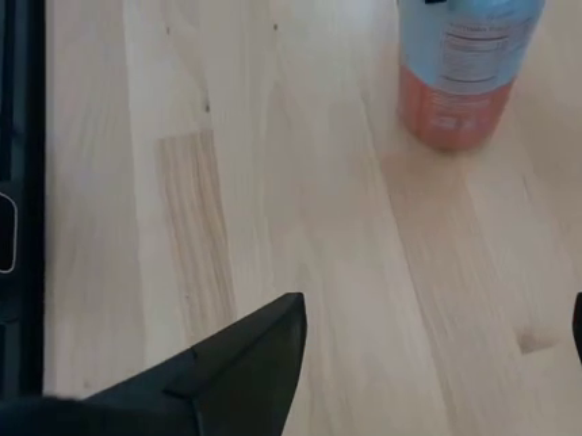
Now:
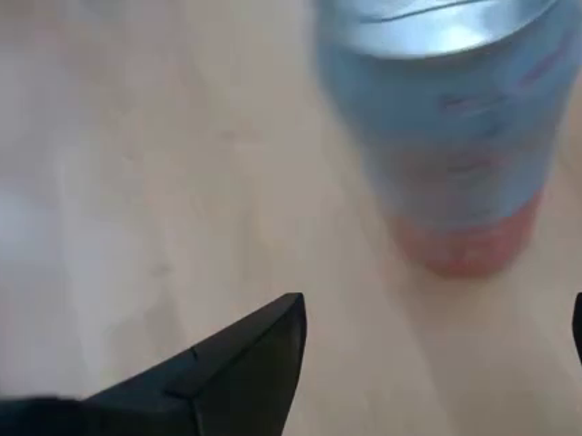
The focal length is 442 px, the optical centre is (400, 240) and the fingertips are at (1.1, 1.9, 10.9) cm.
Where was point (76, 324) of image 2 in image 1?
[127, 132]
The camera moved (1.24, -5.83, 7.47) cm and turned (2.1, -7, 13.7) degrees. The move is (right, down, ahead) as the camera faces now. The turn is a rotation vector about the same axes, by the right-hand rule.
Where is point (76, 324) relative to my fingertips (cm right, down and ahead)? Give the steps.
Match in image 1: (127, 132)
Lens distortion: small
With the camera's turn undone = (127, 132) rotated by (-2.1, 7, -13.7) degrees = (183, 212)
Disparity in y = 212 - 324 = -112 px
Pixels from centre = 212 - 240 = -28 px
Depth = (focal length × move down - pixels from centre × move ahead) / disparity = (442 × (-5.83) - (-28) × 7.47) / (-112) = (-2576.86 - (-209.16)) / (-112) = -2367.7 / (-112) = 21.1 cm
Right of the camera ≈ -15.6 cm
Down from the camera ≈ 4.1 cm
Offset = (right, down, depth) - fingertips = (-15.6, 4.1, 21.1) - (1.1, 1.9, 10.9) = (-16.7, 2.2, 10.2) cm
Between the fingers? no
